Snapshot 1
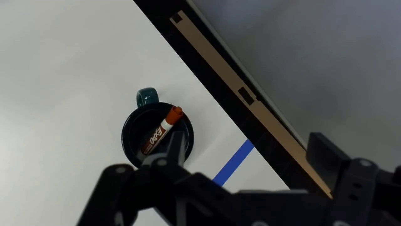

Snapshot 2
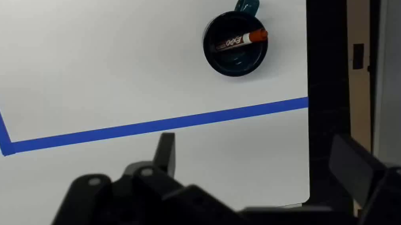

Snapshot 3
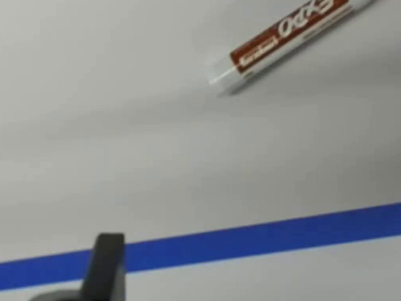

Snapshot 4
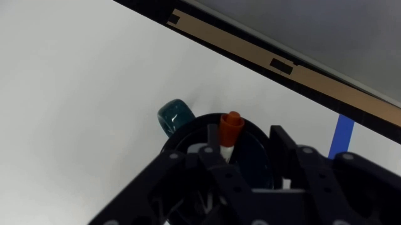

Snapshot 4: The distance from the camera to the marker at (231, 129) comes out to 18 centimetres.
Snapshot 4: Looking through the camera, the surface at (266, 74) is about 117 centimetres away.
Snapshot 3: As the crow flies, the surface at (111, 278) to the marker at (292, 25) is 21 centimetres.
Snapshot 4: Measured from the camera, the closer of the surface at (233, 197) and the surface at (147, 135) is the surface at (233, 197).
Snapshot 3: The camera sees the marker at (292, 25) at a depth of 31 centimetres.
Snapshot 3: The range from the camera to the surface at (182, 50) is 32 centimetres.
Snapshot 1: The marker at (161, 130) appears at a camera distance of 34 centimetres.
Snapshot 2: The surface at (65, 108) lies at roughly 56 centimetres from the camera.
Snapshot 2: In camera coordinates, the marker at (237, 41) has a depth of 47 centimetres.
